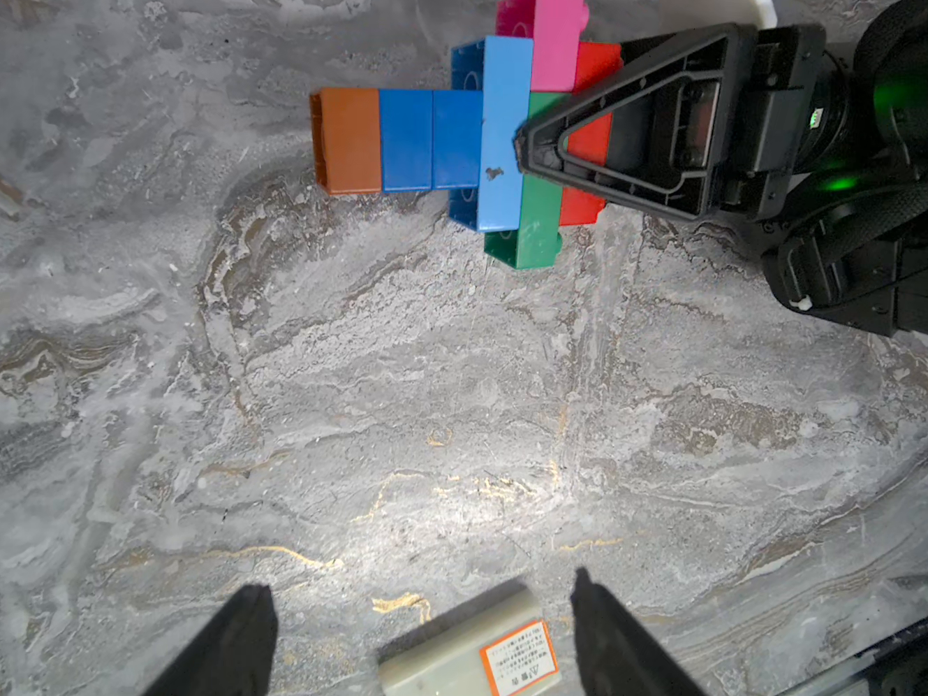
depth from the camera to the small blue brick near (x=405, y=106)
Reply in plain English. Approximately 16.9 cm.
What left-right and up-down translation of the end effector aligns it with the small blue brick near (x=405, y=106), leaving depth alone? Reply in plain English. Translate 0.7 cm to the left and 8.4 cm up.
